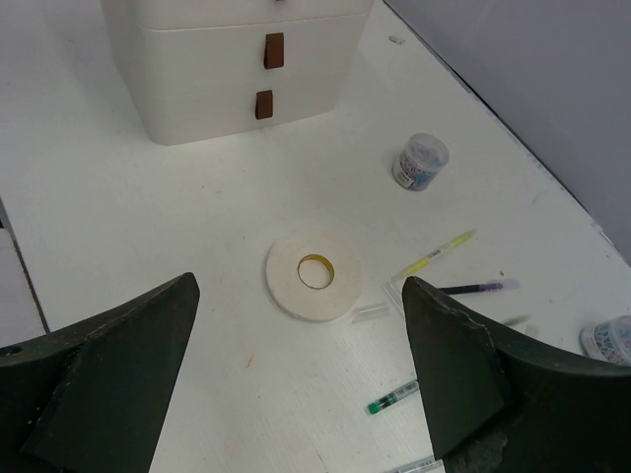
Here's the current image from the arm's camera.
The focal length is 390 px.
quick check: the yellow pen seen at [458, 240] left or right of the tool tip right
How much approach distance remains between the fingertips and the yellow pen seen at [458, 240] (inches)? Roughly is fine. 10
